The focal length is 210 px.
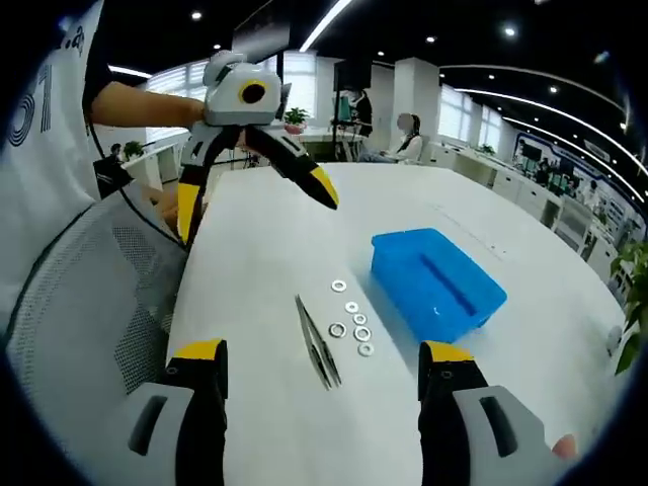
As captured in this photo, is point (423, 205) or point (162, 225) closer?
point (162, 225)

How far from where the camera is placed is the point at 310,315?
0.234 meters

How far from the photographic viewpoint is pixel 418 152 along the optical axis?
6.892 feet

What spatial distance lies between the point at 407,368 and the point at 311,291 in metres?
0.147

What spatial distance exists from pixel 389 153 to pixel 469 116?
169.65 inches

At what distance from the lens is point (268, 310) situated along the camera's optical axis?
0.235 meters

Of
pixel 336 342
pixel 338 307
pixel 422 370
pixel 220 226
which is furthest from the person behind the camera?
pixel 220 226

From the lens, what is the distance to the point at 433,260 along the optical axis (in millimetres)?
310

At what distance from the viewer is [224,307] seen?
0.761 feet

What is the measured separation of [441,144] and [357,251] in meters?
3.649

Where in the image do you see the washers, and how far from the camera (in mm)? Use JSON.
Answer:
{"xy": [359, 319], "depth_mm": 231}

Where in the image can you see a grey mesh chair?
[82, 305]

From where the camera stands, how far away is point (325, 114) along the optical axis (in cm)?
383.0

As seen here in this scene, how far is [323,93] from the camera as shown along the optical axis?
11.701ft

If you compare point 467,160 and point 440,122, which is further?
point 440,122

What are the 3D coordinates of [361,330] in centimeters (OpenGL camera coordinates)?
(3.9, -9.0, -22.0)

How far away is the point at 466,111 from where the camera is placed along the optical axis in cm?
393.9

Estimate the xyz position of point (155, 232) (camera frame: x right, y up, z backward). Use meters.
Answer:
(-0.259, 0.024, -0.249)

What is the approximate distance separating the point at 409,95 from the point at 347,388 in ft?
15.441
